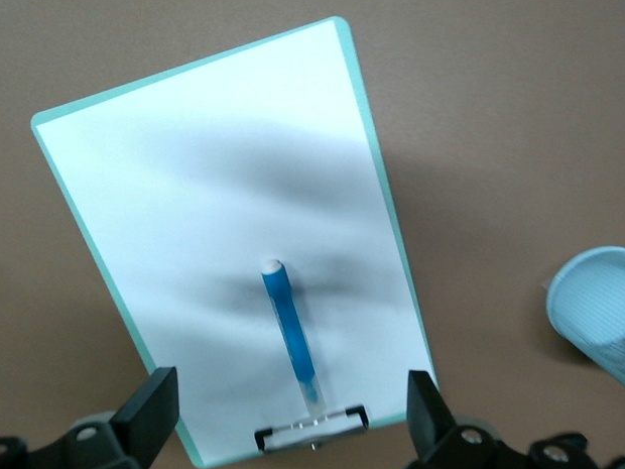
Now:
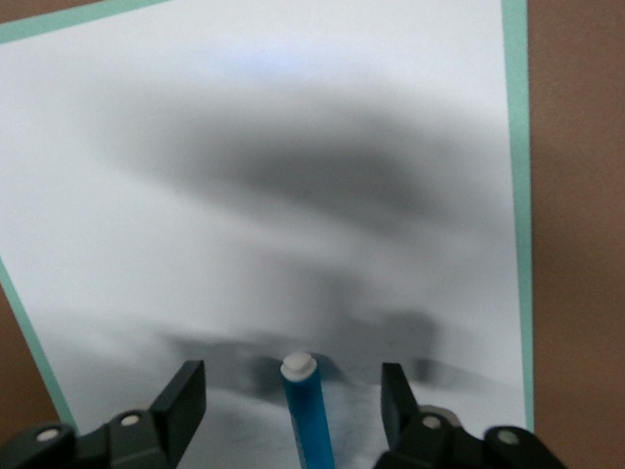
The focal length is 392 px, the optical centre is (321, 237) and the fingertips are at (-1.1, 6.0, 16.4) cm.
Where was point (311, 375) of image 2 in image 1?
[279, 270]
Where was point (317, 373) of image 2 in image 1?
[283, 270]
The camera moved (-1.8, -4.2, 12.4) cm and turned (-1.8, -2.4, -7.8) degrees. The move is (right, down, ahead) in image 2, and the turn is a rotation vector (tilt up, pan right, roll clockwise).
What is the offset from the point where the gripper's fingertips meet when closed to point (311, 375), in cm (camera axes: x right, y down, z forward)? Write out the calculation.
Match in image 1: (279, 270)
Lens distortion: small
Corrected for the turn = (279, 270) rotated by (1.8, 2.4, 7.8) degrees = (292, 253)
Disparity in y = 253 - 375 = -122 px
Pixels from centre = 253 - 237 = 16 px
Depth = (focal length × move down - pixels from centre × move ahead) / disparity = (392 × (-4.2) - 16 × 12.4) / (-122) = (-1646.4 - 198.4) / (-122) = -1844.8 / (-122) = 15.1 cm
Right of the camera = (x - centre x) × depth / focal length = (311 - 321) × 15.1 / 392 = -0.4 cm
Down from the camera = (y - centre y) × depth / focal length = (375 - 237) × 15.1 / 392 = 5.3 cm
From the fingertips = (right, down, depth) - fingertips = (-0.4, 5.3, 15.1) - (-1.1, 6.0, 16.4) = (0.7, -0.7, -1.3) cm
Between the fingers? yes
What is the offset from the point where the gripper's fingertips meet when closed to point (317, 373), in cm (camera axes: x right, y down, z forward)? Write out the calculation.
Match in image 1: (283, 270)
Lens distortion: small
Corrected for the turn = (283, 270) rotated by (1.8, 2.4, 7.8) degrees = (296, 253)
Disparity in y = 253 - 373 = -120 px
Pixels from centre = 253 - 237 = 16 px
Depth = (focal length × move down - pixels from centre × move ahead) / disparity = (392 × (-4.2) - 16 × 12.4) / (-120) = (-1646.4 - 198.4) / (-120) = -1844.8 / (-120) = 15.4 cm
Right of the camera = (x - centre x) × depth / focal length = (317 - 321) × 15.4 / 392 = -0.2 cm
Down from the camera = (y - centre y) × depth / focal length = (373 - 237) × 15.4 / 392 = 5.3 cm
From the fingertips = (right, down, depth) - fingertips = (-0.2, 5.3, 15.4) - (-1.1, 6.0, 16.4) = (0.9, -0.7, -1.0) cm
Between the fingers? yes
